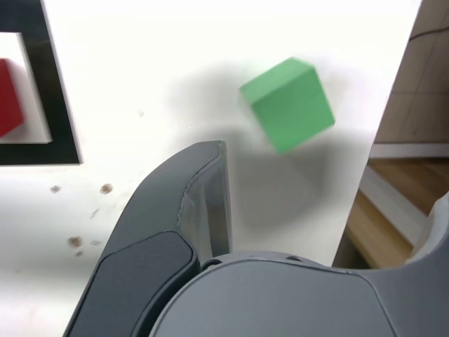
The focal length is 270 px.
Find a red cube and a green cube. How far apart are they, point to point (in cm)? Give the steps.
Red cube: at (10, 98), depth ≈ 16.9 cm
Green cube: at (287, 104), depth ≈ 15.5 cm
Gap across the image ≈ 16.9 cm
Depth gap = 16.9 - 15.5 = 1.4 cm
Distance = √(gap across the image² + depth gap²) = √(16.9² + 1.4²) = 17.0 cm
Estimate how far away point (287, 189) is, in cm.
23.2
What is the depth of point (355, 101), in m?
0.200
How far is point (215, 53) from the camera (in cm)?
17.5
